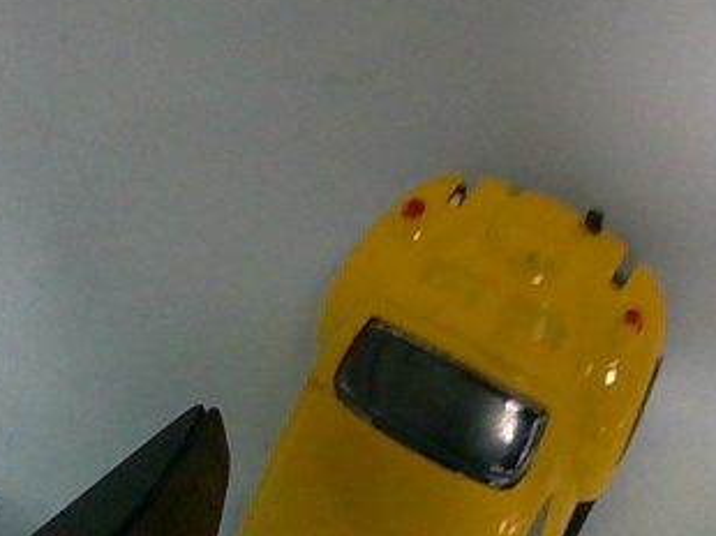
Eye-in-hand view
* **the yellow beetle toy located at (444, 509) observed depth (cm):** 10.6
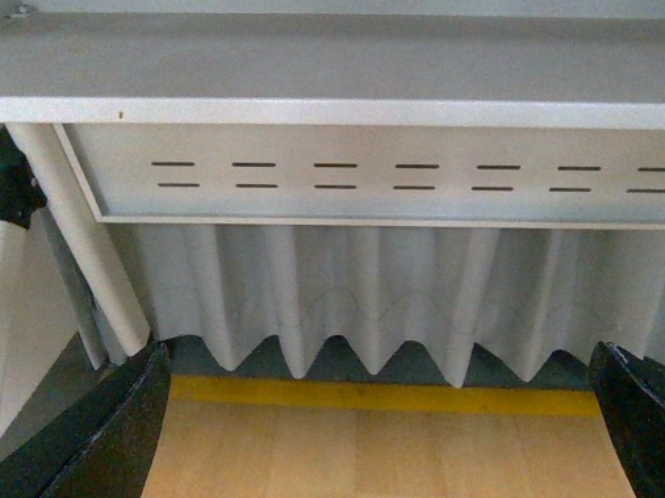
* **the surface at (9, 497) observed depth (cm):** 6.4
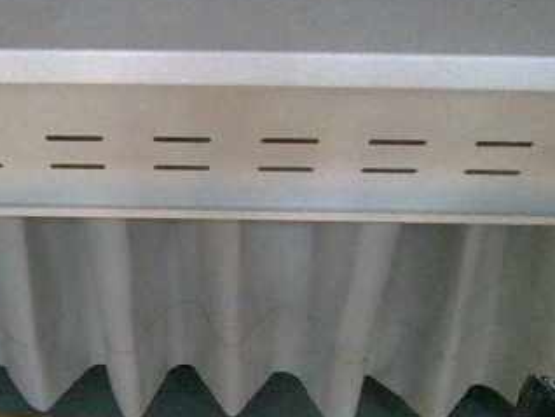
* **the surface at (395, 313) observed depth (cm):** 79.4
